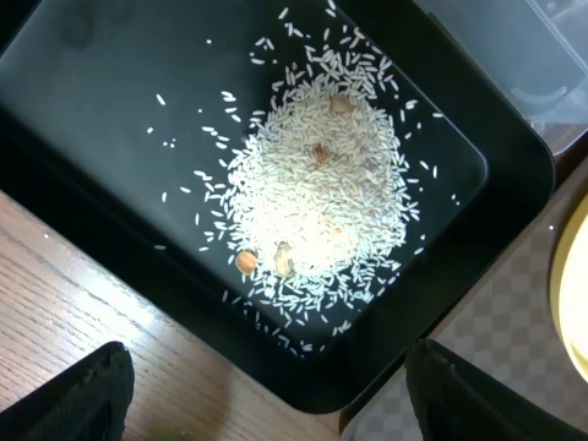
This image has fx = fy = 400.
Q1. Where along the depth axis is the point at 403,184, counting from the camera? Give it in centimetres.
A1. 23.7

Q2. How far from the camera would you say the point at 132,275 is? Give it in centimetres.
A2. 19.9

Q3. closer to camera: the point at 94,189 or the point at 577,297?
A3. point at 94,189

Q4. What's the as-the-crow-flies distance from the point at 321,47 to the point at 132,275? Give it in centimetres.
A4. 15.6

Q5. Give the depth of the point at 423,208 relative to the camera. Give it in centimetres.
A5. 24.2

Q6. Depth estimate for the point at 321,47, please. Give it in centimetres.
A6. 21.5

